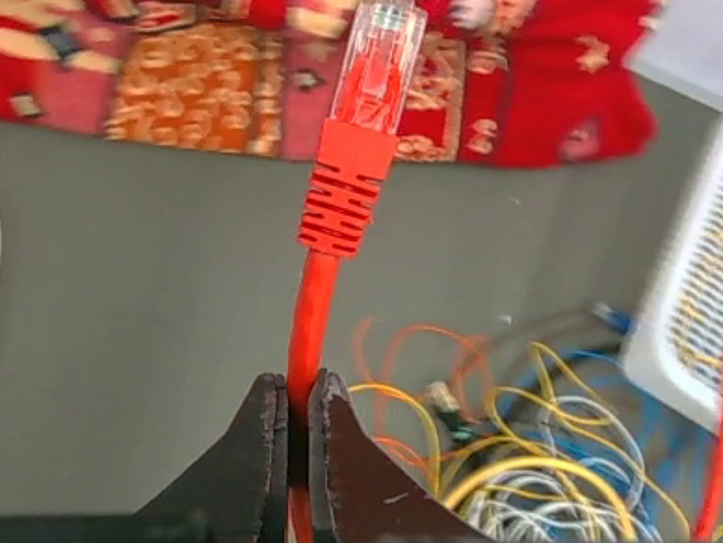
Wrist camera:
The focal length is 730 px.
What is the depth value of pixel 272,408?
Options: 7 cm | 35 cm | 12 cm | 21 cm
12 cm
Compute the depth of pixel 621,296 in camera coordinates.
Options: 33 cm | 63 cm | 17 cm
63 cm
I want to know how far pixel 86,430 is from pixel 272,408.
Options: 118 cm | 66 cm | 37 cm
37 cm
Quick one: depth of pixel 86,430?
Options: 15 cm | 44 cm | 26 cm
44 cm
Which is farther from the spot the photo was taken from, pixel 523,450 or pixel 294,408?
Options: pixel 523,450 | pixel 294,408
pixel 523,450
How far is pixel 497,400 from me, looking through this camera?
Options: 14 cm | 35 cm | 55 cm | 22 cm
55 cm
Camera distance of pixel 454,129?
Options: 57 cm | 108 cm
57 cm
